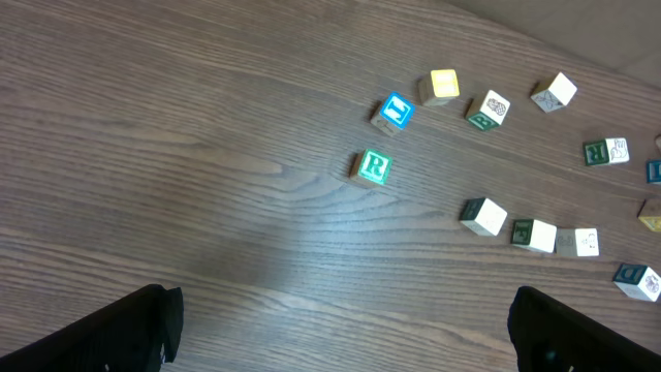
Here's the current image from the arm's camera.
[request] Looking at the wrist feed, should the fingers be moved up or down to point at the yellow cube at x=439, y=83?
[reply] up
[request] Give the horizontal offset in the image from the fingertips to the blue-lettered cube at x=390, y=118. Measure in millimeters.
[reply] 61 right
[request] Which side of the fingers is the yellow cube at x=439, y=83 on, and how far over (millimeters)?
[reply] 117 right
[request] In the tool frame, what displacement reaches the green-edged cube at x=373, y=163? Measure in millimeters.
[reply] 42 right, 54 down, 240 forward
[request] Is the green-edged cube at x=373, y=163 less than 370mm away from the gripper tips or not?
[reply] yes
